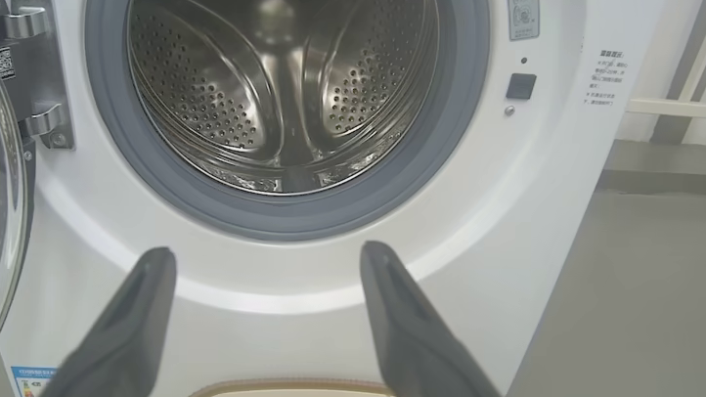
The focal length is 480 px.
Would you say the spot at pixel x=285, y=185 sits under 0.31 metres away from the camera? True or false?
false

Which object lies further away from the lens, the spot at pixel x=616, y=194 or the spot at pixel x=521, y=97? Reply in plain English.
the spot at pixel x=616, y=194

Tell me how far into the scene the spot at pixel x=259, y=324 sits, measured from the camera. Give it in m. Reply in plain English.
The spot at pixel x=259, y=324 sits about 0.494 metres away.

Depth estimate for the spot at pixel x=647, y=389, please. Give it in m. Reply in plain English.
Close to 0.787 metres.

Compute the norm of the vector from the spot at pixel x=647, y=389 to the spot at pixel x=521, y=97. Give it in m. Reply in plain English.
Roughly 0.590 metres.

Which is the far one, the spot at pixel x=673, y=77 or the spot at pixel x=282, y=254? Reply in plain English.
The farther one is the spot at pixel x=673, y=77.

